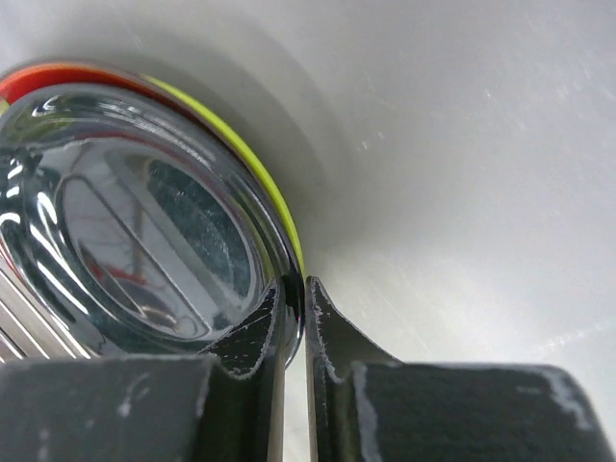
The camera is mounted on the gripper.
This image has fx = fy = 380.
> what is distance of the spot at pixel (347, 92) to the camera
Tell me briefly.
About 128mm.
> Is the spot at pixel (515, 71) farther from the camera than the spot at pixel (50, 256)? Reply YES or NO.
NO
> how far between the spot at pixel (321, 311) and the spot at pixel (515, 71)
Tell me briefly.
Roughly 90mm in a straight line.
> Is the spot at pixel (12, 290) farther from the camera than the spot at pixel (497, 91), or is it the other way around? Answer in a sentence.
The spot at pixel (12, 290) is more distant.
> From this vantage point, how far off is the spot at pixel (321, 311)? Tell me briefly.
Close to 105mm.
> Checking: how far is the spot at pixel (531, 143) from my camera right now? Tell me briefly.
About 117mm from the camera.
